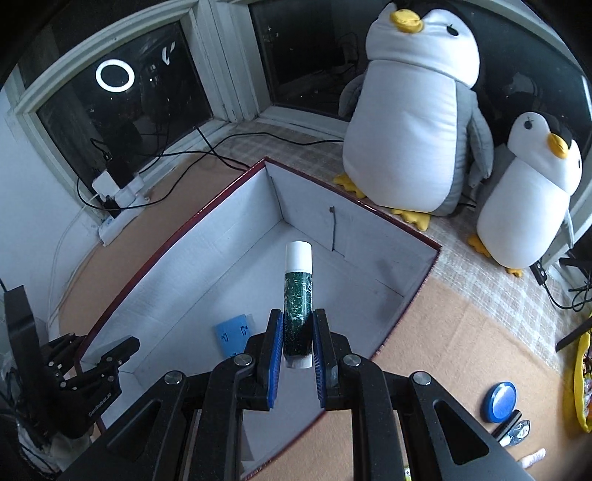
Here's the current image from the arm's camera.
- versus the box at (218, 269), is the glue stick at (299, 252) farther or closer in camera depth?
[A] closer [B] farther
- [A]
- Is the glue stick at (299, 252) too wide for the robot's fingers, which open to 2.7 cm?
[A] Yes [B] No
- [B]
